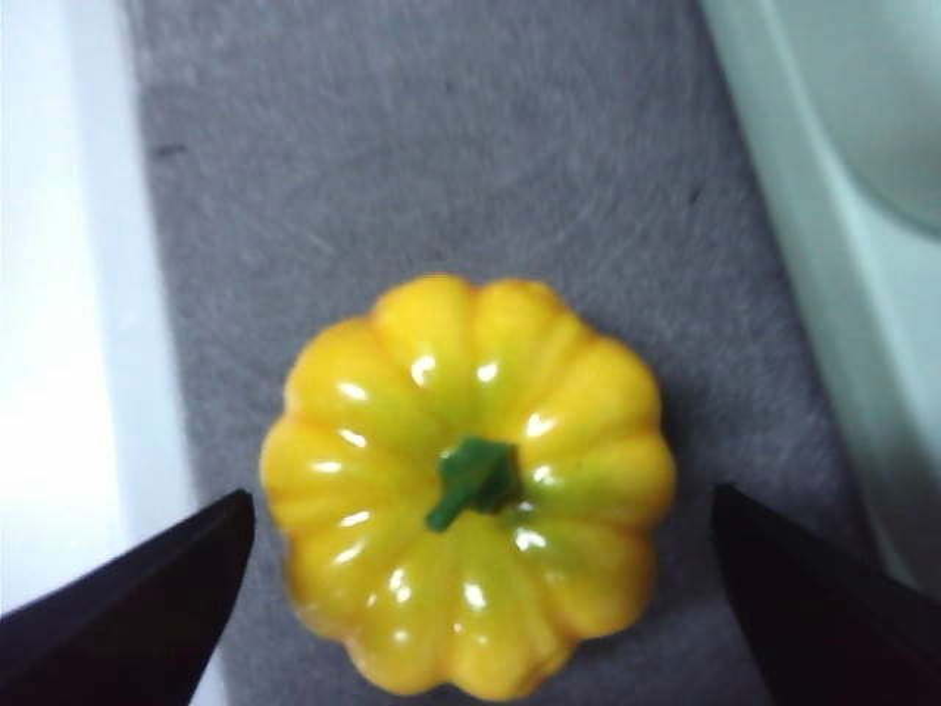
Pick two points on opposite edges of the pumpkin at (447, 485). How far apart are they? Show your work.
Actual size ≈ 7.3 cm
Edges: (261, 474), (671, 499)
Apparent size = √((671 - 261)² + (499 - 474)²) = 411 px
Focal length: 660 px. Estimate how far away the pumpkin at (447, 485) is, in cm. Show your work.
Distance from the camera = focal length × actual size / apparent size = 660 × 7.3 / 411 = 11.7 cm
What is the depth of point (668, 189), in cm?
17.6
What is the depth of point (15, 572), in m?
0.17
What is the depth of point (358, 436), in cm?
11.4
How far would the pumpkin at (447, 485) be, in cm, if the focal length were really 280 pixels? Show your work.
Distance from the camera = focal length × actual size / apparent size = 280 × 7.3 / 411 = 5.0 cm
